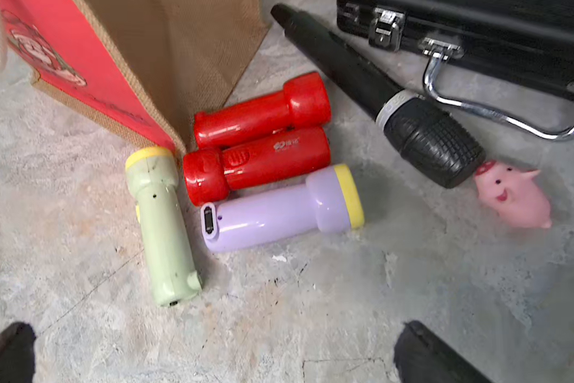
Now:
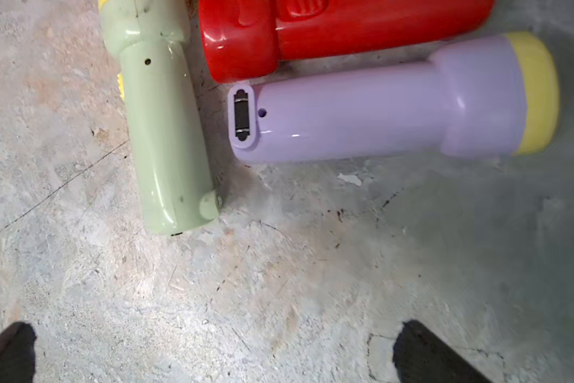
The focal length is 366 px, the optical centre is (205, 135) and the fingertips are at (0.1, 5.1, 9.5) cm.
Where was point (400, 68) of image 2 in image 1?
[290, 187]
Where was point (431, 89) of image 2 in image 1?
[306, 196]
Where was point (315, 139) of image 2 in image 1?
[251, 229]
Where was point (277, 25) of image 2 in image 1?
[224, 171]
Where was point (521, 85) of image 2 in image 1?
[340, 189]
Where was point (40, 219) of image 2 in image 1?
[76, 317]
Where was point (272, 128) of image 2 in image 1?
[226, 226]
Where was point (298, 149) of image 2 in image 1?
[243, 237]
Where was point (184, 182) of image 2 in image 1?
[177, 264]
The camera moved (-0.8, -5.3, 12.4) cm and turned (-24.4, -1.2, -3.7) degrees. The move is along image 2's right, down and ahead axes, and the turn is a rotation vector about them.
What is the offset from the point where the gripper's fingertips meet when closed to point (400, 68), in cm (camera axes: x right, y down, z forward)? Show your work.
Same point in image 1: (290, 187)
Lens distortion: small
With the camera's turn undone = (290, 187) rotated by (24.4, 1.2, 3.7) degrees = (302, 34)
Shift in x = 302 - 400 = -98 px
Pixels from centre = 302 - 205 = 97 px
Depth = (focal length * move right - pixels from centre * move ahead) / shift = (366 * (-0.8) - 97 * 12.4) / (-98) = (-292.8 - 1202.8) / (-98) = -1495.6 / (-98) = 15.3 cm
Right of the camera: about 8.2 cm
Down from the camera: about -2.6 cm
From the fingertips = (right, down, depth) - fingertips = (8.2, -2.6, 15.3) - (0.1, 5.1, 9.5) = (8.1, -7.7, 5.8) cm
Between the fingers? no
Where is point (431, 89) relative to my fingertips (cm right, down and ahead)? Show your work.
Same point in image 1: (306, 196)
Lens distortion: small
With the camera's turn undone = (306, 196) rotated by (24.4, 1.2, 3.7) degrees = (317, 44)
Shift in x = 317 - 431 = -114 px
Pixels from centre = 317 - 205 = 112 px
Depth = (focal length * move right - pixels from centre * move ahead) / shift = (366 * (-0.8) - 112 * 12.4) / (-114) = (-292.8 - 1388.8) / (-114) = -1681.6 / (-114) = 14.8 cm
Right of the camera: about 9.2 cm
Down from the camera: about -1.7 cm
From the fingertips = (right, down, depth) - fingertips = (9.2, -1.7, 14.8) - (0.1, 5.1, 9.5) = (9.1, -6.8, 5.3) cm
Between the fingers? no
